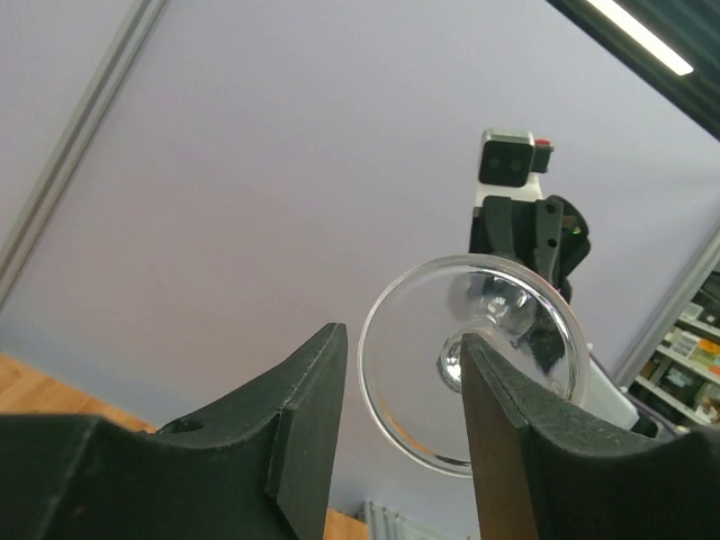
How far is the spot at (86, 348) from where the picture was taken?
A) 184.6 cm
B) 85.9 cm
B
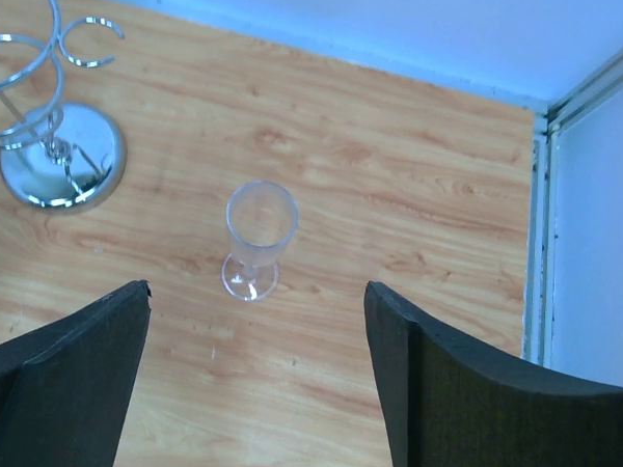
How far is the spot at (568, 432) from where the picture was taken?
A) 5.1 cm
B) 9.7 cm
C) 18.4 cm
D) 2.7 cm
A
